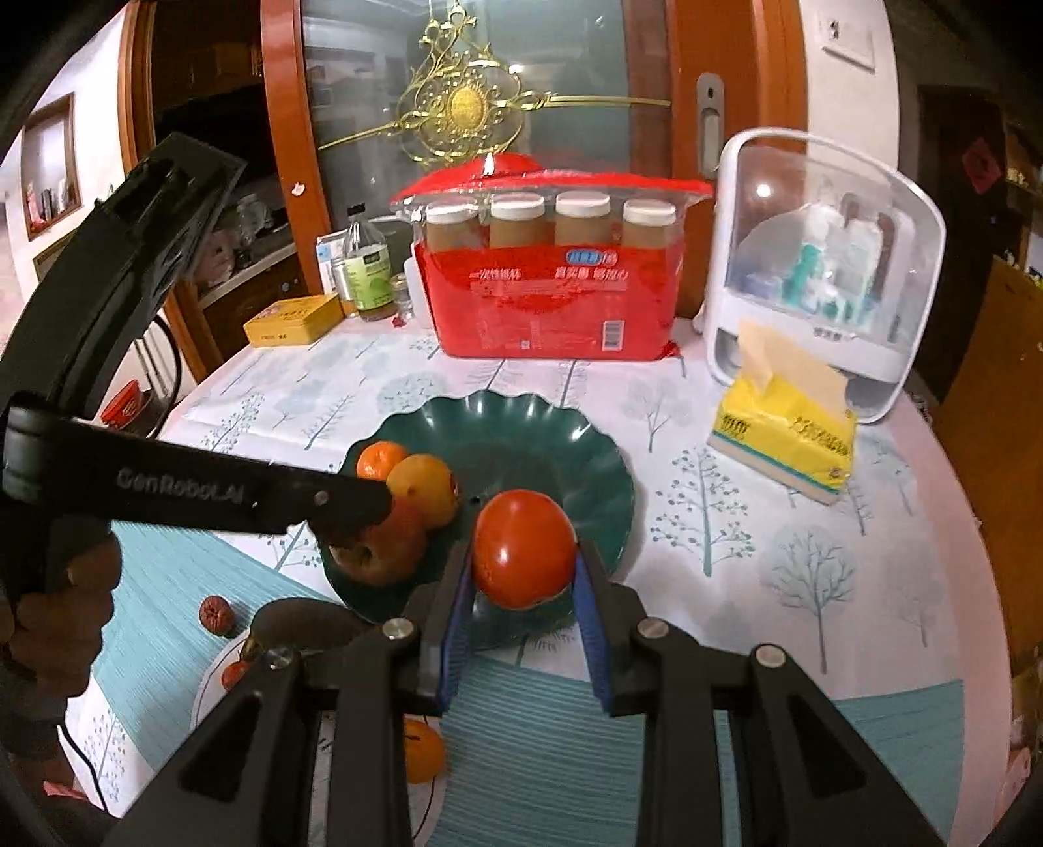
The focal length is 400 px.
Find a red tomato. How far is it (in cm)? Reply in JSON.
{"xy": [523, 533], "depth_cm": 10.8}
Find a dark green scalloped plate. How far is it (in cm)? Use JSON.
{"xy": [497, 442], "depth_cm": 35.1}
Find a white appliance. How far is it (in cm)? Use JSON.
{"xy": [791, 192], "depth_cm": 28.2}
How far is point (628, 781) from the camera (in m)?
0.156
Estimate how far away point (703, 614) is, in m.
0.227
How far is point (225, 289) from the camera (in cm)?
106.5
